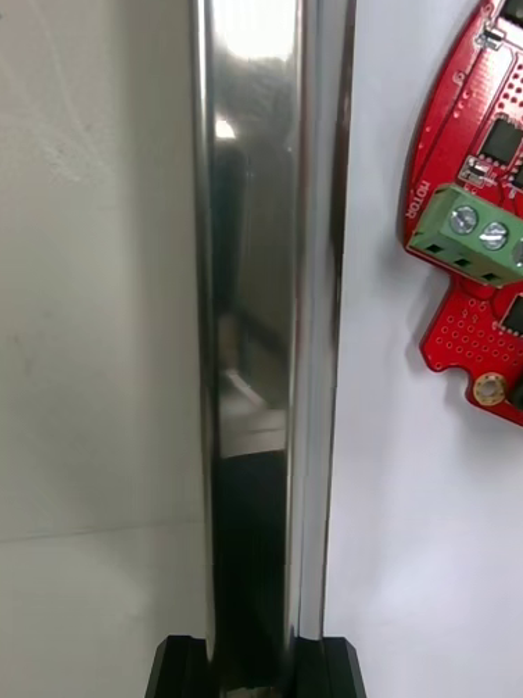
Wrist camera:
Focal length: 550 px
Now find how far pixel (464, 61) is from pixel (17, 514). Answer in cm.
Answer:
11.1
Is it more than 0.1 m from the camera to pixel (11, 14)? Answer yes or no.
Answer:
no
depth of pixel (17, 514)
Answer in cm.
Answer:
10.3
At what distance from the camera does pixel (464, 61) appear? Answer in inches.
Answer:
3.5
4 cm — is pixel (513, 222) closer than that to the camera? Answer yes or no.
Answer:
no
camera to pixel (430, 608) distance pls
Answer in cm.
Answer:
11.8
